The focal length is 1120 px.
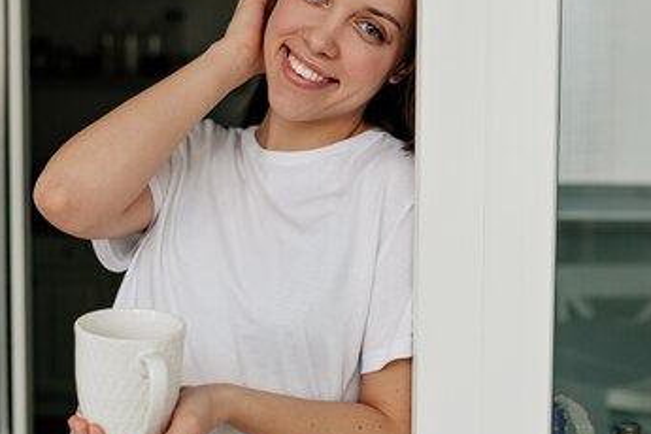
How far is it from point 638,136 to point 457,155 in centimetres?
17

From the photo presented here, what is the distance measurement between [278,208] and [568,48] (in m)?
0.44

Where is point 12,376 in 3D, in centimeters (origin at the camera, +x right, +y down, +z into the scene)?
(-62, 32, 223)

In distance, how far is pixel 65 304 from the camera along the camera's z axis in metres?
4.96

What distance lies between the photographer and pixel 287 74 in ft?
4.17

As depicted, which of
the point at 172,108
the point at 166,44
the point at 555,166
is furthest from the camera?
the point at 166,44

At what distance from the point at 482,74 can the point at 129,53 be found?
4.47 meters

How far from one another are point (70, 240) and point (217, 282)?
376cm

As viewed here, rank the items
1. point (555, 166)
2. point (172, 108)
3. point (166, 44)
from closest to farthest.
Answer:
1. point (555, 166)
2. point (172, 108)
3. point (166, 44)

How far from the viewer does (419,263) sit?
43.3 inches

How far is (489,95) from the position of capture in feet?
3.51

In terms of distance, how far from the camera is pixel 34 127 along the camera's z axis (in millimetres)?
5490

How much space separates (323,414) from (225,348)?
0.15 meters

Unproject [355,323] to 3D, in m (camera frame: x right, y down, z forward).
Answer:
(0.03, 0.12, 1.31)

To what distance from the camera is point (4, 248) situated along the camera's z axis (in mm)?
2189

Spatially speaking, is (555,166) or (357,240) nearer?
(555,166)

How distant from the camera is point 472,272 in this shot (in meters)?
1.10

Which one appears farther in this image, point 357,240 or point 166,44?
point 166,44

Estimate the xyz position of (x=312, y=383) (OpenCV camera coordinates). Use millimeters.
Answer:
(-16, 196, 1330)

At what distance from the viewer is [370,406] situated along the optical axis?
50.4 inches

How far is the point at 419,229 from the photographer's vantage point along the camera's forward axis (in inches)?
43.2

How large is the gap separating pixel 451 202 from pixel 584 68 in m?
0.18

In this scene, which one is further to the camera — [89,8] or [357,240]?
[89,8]
